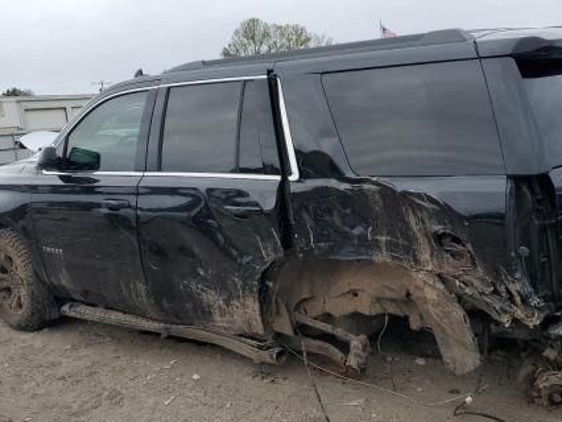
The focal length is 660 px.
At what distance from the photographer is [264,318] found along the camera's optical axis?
3992 mm

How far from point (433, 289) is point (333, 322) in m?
0.95

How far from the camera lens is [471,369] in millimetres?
3313

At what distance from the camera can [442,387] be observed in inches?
155

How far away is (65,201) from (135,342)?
1216 millimetres

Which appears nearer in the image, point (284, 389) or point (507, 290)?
point (507, 290)

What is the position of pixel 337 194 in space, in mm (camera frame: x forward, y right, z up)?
(3438, 295, 86)

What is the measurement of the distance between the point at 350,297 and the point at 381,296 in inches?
9.1

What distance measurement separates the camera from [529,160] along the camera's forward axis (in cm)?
284

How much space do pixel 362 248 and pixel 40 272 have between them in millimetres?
2969

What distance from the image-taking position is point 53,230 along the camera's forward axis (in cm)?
500

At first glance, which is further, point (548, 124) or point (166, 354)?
point (166, 354)

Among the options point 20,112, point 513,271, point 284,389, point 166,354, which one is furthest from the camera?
point 20,112

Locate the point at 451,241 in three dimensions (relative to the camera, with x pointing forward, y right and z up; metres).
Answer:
(3.09, 0.82, -0.15)

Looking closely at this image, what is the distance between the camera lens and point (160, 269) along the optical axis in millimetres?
4345

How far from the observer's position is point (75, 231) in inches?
190

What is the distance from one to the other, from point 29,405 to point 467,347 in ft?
9.19

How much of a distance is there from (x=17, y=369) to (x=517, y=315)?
365 centimetres

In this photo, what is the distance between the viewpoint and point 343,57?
3504 mm

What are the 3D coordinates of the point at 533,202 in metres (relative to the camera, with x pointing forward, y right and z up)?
(2.86, 1.13, 0.04)

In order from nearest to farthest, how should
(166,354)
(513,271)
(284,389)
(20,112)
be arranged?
(513,271) → (284,389) → (166,354) → (20,112)

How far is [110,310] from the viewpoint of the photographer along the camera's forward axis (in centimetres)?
497

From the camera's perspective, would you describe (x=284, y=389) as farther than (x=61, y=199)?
No
